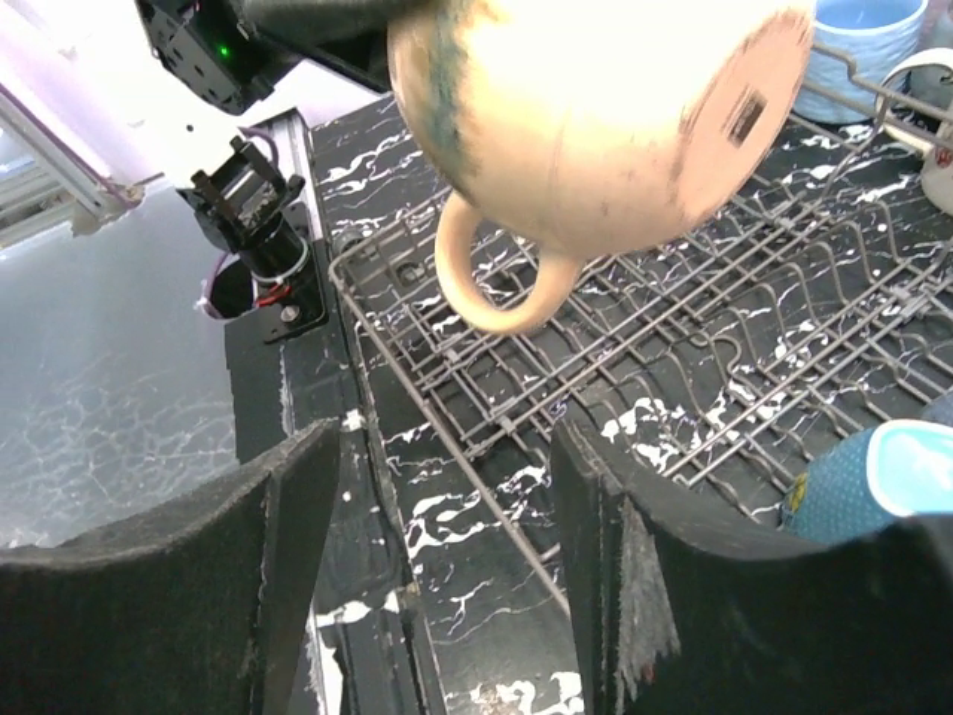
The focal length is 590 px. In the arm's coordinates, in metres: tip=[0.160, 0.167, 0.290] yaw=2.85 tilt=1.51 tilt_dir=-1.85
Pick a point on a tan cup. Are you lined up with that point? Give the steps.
Tan cup: pixel (597, 125)
Going straight down, the gripper lands at: (577, 639)
Offset right in the picture ≈ 0.048 m
Offset up in the picture ≈ 0.037 m
Picture right, in the arm's axes = (cos(yaw), sin(yaw)) = (cos(2.85), sin(2.85)) = (-0.958, 0.287)
Picture up, in the arm's axes = (-sin(yaw), cos(yaw)) = (-0.287, -0.958)
Move = offset right * picture right + offset up * picture up = 0.048 * (-0.958, 0.287) + 0.037 * (-0.287, -0.958) = (-0.057, -0.022) m
Goal = tip + move = (0.160, 0.167) + (-0.057, -0.022) = (0.103, 0.145) m
Distance to move = sqrt((-0.057)^2 + (-0.022)^2) = 0.061 m
Lined up (within 0.02 m)? 0.061 >= 0.02, so no
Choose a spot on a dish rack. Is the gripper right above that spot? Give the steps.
Dish rack: pixel (730, 350)
Going straight down, the gripper lands at: (577, 639)
Offset right in the picture ≈ 0.141 m
Offset up in the picture ≈ 0.193 m
Picture right, in the arm's axes = (cos(yaw), sin(yaw)) = (cos(2.85), sin(2.85)) = (-0.958, 0.287)
Picture up, in the arm's axes = (-sin(yaw), cos(yaw)) = (-0.287, -0.958)
Move = offset right * picture right + offset up * picture up = 0.141 * (-0.958, 0.287) + 0.193 * (-0.287, -0.958) = (-0.190, -0.144) m
Goal = tip + move = (0.160, 0.167) + (-0.190, -0.144) = (-0.030, 0.023) m
Distance to move = sqrt((-0.190)^2 + (-0.144)^2) = 0.238 m
Lined up (within 0.02 m)? 0.238 >= 0.02, so no
